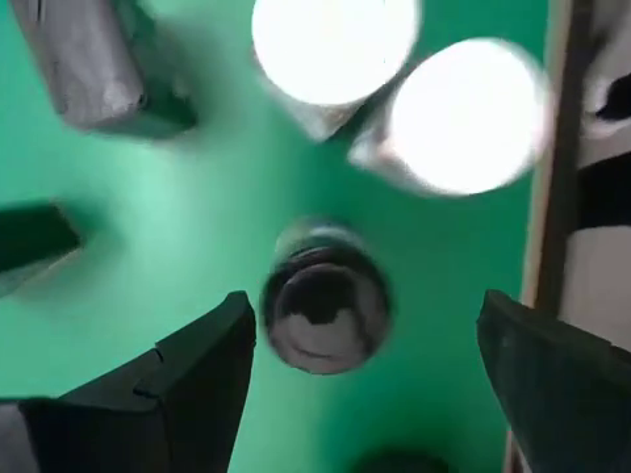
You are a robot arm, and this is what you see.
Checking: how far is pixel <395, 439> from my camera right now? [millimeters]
263 mm.
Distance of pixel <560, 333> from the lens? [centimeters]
7.8 cm.
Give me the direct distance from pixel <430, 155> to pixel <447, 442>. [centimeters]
21.3 cm.
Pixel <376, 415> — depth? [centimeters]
25.9 cm.
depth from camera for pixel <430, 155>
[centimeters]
12.7 cm.
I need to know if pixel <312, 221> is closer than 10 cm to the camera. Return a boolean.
False
